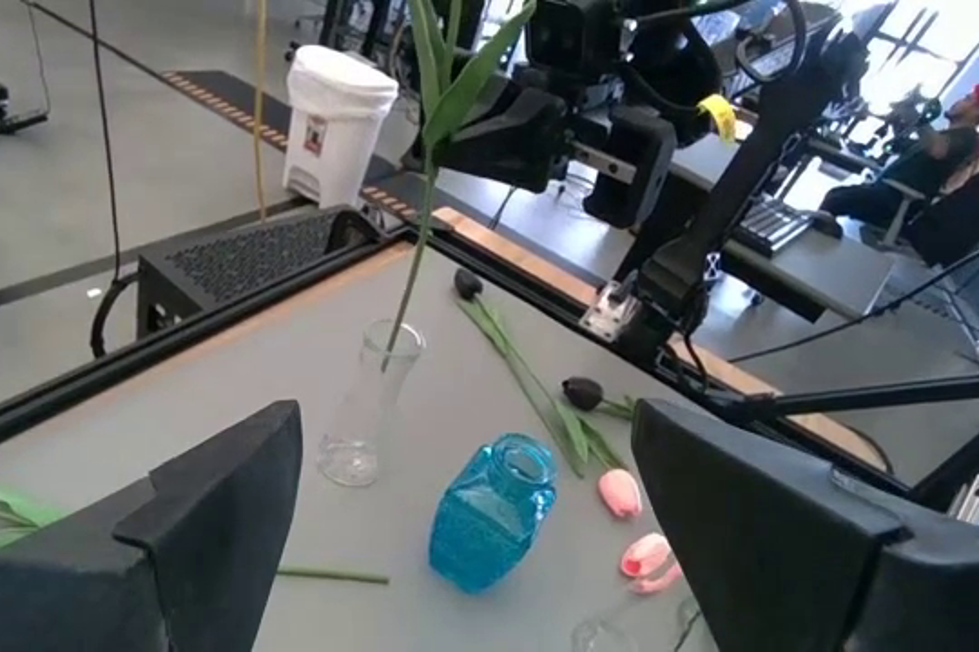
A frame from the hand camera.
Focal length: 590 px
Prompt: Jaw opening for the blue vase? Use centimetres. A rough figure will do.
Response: 6 cm

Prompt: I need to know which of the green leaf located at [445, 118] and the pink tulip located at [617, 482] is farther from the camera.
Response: the pink tulip

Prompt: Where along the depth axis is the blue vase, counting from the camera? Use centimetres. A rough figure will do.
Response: 39 cm

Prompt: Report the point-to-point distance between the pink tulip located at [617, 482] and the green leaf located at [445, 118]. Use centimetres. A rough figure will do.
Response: 40 cm

